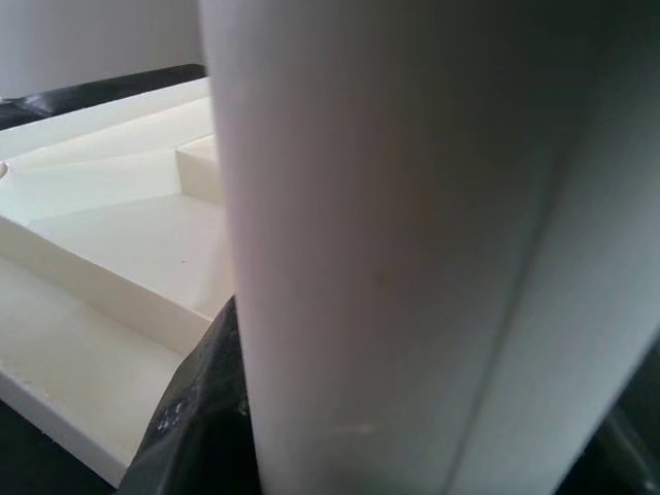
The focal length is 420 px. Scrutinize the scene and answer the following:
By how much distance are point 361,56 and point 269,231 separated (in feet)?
0.085

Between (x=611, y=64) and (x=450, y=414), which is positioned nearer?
(x=611, y=64)

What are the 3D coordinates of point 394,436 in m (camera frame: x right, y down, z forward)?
(0.010, 0.030, 0.063)

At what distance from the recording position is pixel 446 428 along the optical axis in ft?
0.202

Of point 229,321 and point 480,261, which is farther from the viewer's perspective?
point 229,321

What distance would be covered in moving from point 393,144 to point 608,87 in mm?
21

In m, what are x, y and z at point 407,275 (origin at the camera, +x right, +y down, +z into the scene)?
(0.010, 0.004, 0.051)

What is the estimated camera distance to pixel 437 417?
0.200ft

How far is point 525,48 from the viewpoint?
0.129 feet

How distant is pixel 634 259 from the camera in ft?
0.169

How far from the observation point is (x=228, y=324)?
7.1 centimetres

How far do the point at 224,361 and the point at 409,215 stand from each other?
0.124 feet

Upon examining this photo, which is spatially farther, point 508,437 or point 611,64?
point 508,437

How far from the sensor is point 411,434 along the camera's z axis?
0.206ft

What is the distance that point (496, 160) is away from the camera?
1.75 inches

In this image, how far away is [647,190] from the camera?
0.154 ft

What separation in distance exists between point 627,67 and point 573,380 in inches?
1.61

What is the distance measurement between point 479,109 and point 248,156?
0.030 metres

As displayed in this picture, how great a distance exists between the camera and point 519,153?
4.4 cm

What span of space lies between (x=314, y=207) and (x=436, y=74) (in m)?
0.021

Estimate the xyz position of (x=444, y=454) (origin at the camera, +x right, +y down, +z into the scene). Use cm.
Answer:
(1.8, 3.3, 6.4)
